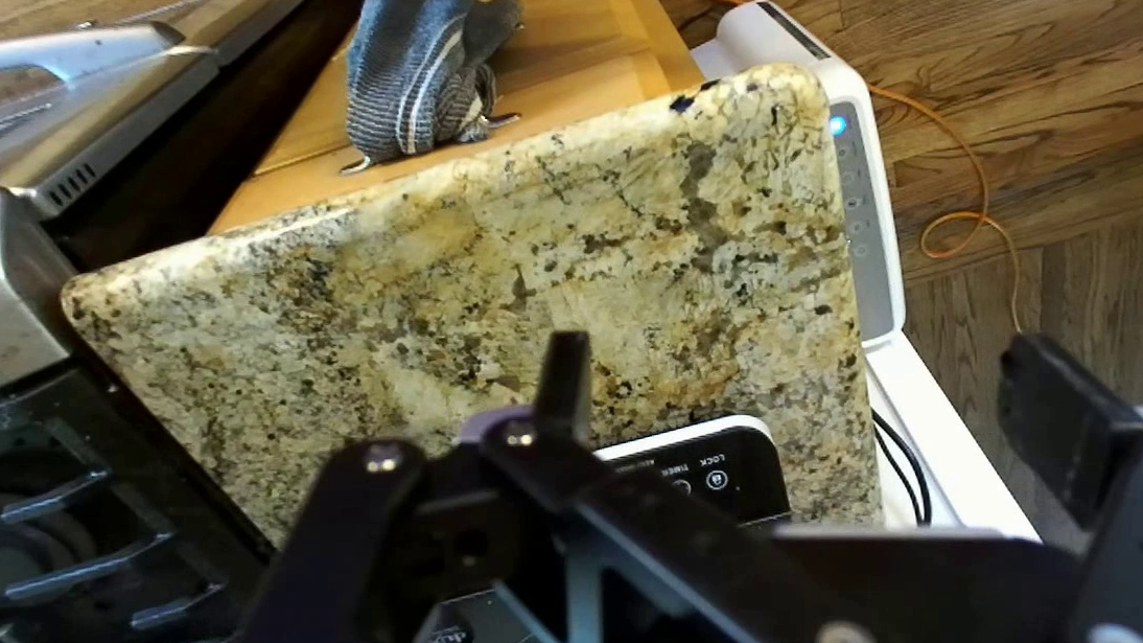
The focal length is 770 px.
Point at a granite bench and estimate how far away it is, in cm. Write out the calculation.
Pixel: (455, 267)
Opposite edges: (132, 389), (852, 289)
Size in pixels = √((852 - 132)² + (389 - 289)²) = 727 px
Physical size ≈ 42.9 cm
Distance = focal length × physical size / size in pixels = 770 × 42.9 / 727 = 45.4 cm
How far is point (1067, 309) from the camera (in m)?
1.787
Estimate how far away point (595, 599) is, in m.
0.098
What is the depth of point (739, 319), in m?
0.479
